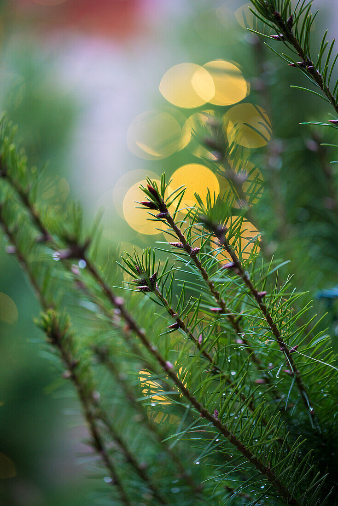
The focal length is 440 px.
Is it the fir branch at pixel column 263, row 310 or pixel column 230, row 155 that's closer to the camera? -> The fir branch at pixel column 263, row 310
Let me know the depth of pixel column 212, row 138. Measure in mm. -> Approximately 386 mm
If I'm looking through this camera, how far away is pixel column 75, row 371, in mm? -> Approximately 348 mm
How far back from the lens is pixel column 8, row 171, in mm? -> Approximately 330 mm
